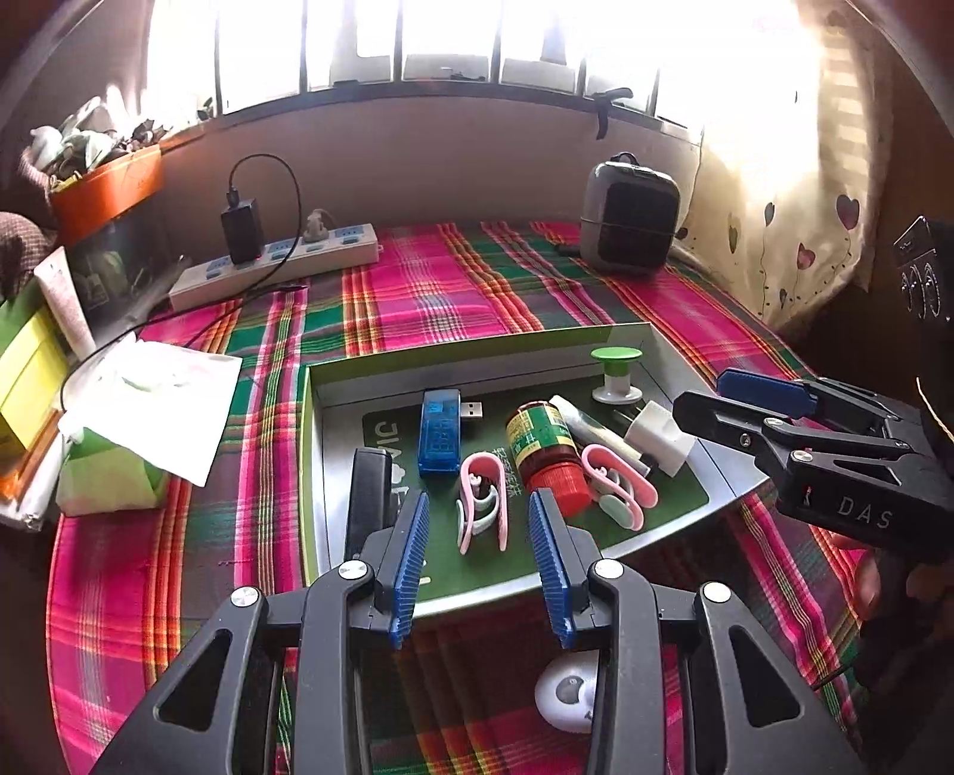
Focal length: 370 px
Which way does the black bar have to go in the picture to reach the white power strip? Up or down?
up
For horizontal centring in the photo, must the white power strip travel left or right?
right
which direction does the shallow green-and-white box at 452,348 need to be dragged to reach the green-topped spool, right or left?
right
Answer right or left: where is the green-topped spool relative to the blue USB tester in the photo?
right
Which direction, right or left, gets the red-capped bottle over to the white power strip?
left
The white charger plug stays where it is. Does the shallow green-and-white box at 452,348 need to be moved left or right to reach it?
right
